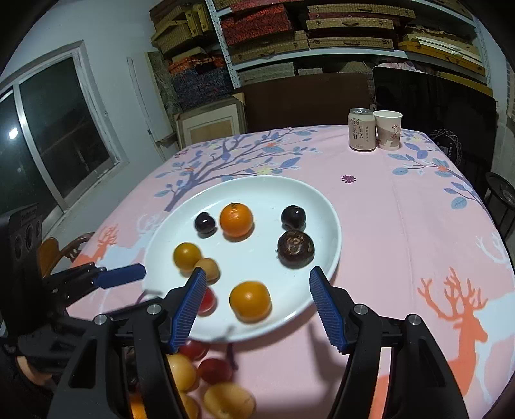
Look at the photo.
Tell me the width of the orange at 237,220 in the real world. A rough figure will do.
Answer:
44 mm
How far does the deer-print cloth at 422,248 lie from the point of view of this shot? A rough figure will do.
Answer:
181 mm
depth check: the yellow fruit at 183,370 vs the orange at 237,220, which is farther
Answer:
the orange
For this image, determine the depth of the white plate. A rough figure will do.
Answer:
238 mm
